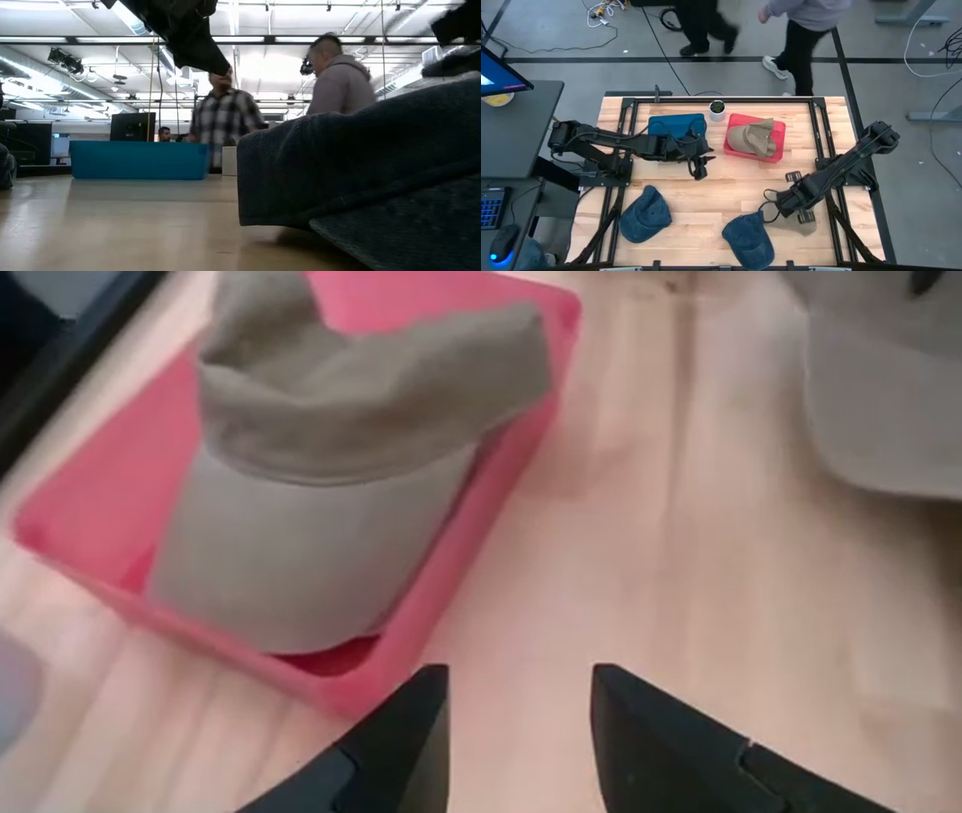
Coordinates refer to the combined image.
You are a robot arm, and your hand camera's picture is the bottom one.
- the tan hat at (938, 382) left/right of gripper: right
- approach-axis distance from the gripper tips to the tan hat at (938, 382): 26.1 centimetres
